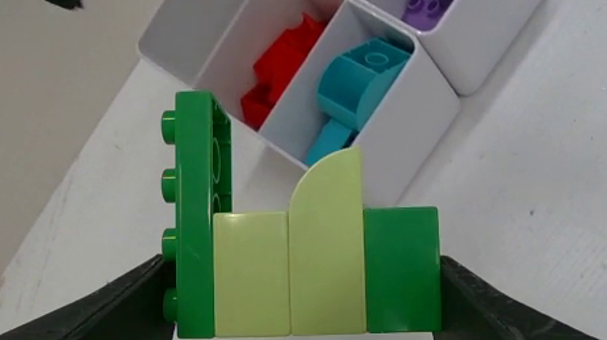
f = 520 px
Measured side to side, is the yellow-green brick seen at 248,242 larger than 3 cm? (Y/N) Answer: N
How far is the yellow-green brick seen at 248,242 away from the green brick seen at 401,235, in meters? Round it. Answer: 0.04 m
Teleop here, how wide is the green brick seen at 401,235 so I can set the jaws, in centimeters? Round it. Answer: 2 cm
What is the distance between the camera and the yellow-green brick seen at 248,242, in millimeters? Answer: 128 mm
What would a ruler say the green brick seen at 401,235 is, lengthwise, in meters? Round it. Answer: 0.03 m
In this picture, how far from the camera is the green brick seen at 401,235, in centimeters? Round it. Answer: 13 cm
